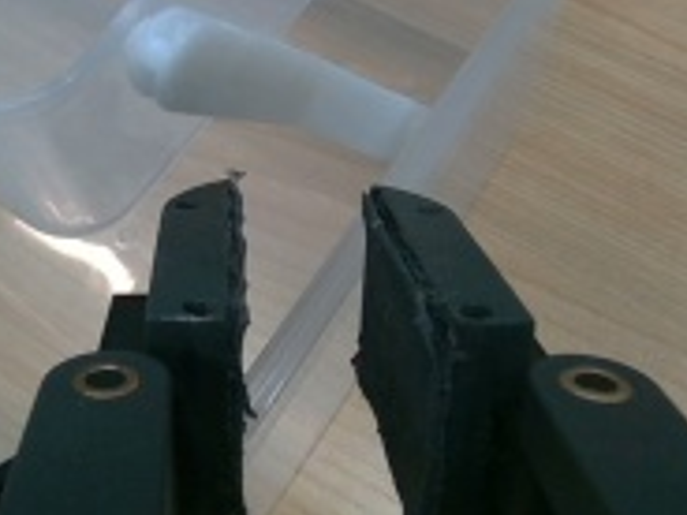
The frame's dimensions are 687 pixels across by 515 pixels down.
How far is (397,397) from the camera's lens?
91 millimetres

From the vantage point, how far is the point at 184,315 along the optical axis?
0.254ft

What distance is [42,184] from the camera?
0.223 m

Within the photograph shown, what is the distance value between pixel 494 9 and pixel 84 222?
0.144m

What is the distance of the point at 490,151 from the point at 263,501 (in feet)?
0.371

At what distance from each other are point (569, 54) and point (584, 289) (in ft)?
0.255

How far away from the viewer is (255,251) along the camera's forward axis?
0.221 metres

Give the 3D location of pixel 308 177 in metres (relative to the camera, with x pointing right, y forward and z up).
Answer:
(-0.011, 0.232, 0.023)

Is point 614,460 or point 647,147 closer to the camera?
point 614,460

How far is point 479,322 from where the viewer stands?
7.8 centimetres

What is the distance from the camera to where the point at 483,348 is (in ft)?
0.256

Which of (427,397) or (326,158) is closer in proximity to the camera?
(427,397)

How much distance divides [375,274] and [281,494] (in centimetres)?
10.9

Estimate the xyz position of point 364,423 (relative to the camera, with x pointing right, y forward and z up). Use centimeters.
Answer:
(0.4, 20.1, -4.0)

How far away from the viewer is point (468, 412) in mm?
80

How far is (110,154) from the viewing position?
22.6cm

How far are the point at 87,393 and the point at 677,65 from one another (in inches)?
9.00

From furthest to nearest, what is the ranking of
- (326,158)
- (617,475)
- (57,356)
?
(326,158) → (57,356) → (617,475)

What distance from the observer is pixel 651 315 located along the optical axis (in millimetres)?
216

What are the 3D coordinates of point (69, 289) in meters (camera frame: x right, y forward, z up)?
(-0.075, 0.215, -0.009)

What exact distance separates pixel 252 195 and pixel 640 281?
104mm

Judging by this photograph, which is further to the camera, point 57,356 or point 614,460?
point 57,356

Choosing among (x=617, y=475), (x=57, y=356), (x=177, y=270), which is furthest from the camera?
(x=57, y=356)
